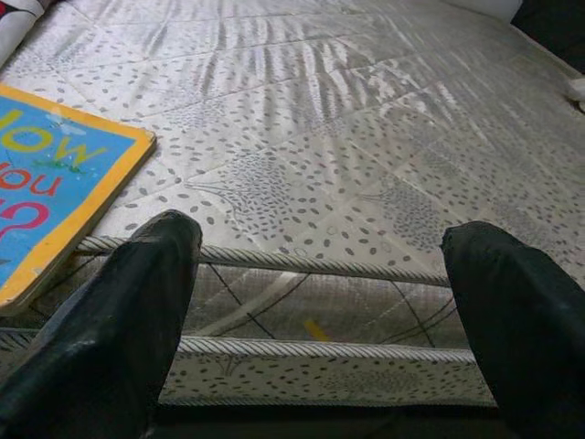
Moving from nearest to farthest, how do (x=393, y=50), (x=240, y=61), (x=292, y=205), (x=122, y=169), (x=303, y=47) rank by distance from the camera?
(x=122, y=169), (x=292, y=205), (x=240, y=61), (x=303, y=47), (x=393, y=50)

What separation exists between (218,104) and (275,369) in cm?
27.8

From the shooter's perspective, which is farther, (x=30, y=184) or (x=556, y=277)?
(x=30, y=184)

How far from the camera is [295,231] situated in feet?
1.001

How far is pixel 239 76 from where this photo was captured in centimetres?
46.8

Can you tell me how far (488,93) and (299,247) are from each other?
0.649 meters

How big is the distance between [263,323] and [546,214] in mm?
382

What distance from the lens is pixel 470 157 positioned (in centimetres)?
49.9

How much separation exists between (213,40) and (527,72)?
2.946 feet

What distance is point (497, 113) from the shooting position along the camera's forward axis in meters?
0.666

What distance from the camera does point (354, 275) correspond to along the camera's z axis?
0.292 meters

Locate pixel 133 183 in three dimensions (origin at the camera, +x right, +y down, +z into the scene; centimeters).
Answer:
(-12.7, -2.6, 29.2)

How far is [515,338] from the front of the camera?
7.1 cm

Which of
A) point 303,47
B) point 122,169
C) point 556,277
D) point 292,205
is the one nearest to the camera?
point 556,277

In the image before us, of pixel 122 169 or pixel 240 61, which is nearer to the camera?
pixel 122 169

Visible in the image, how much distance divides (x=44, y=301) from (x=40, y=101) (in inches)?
7.01

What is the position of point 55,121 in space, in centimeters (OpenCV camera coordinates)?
(-19.5, -7.7, 30.0)

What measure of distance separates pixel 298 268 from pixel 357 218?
0.297ft

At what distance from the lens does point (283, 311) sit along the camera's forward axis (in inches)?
11.10

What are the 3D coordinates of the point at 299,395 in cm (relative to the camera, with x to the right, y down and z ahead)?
(0.5, 18.3, 37.8)

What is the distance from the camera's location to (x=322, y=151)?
0.401m

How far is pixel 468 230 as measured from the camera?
0.093 meters

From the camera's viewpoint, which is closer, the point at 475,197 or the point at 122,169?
the point at 122,169
